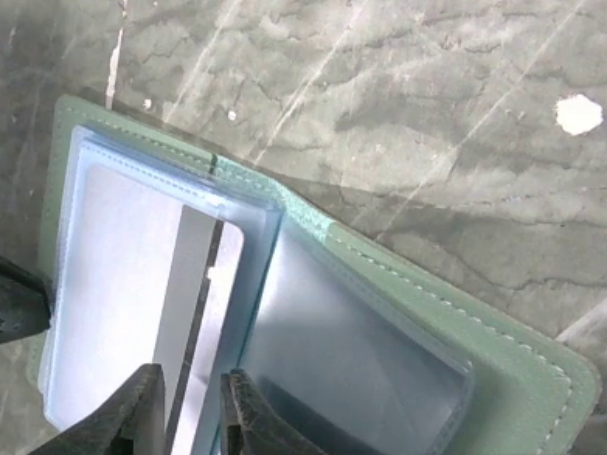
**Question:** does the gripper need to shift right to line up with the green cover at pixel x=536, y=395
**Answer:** yes

